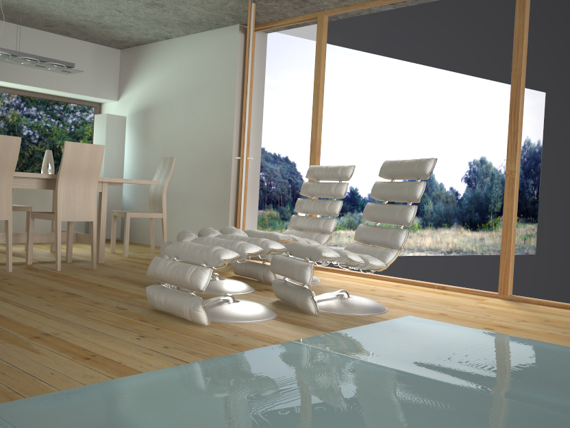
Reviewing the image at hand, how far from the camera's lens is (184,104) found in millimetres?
6880

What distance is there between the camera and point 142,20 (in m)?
6.35

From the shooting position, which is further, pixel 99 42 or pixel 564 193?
pixel 99 42

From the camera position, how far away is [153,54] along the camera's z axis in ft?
23.9

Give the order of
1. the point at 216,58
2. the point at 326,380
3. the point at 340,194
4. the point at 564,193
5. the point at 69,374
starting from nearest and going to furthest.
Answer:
the point at 69,374
the point at 326,380
the point at 564,193
the point at 340,194
the point at 216,58

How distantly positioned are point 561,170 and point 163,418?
3.57 m

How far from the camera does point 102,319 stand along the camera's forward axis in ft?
10.2

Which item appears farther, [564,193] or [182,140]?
[182,140]

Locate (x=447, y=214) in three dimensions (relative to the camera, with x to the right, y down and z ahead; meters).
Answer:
(1.30, 0.00, 4.94)

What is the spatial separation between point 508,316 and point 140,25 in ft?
15.8

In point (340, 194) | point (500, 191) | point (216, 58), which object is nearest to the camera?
point (500, 191)

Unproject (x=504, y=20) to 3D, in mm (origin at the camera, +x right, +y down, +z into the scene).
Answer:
(1660, -1466, 4652)

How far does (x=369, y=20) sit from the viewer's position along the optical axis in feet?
17.8

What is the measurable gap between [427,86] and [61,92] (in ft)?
14.6

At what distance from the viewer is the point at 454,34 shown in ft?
16.1

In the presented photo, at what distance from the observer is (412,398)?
216 cm

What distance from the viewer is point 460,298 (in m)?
4.53

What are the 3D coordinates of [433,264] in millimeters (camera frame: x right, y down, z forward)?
(1206, 409, 5013)

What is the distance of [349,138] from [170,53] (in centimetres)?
272

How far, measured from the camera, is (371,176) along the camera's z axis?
5.41 meters

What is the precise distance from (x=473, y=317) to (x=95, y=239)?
2977 mm

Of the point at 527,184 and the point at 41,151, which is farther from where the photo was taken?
the point at 41,151

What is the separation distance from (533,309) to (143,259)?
11.2ft
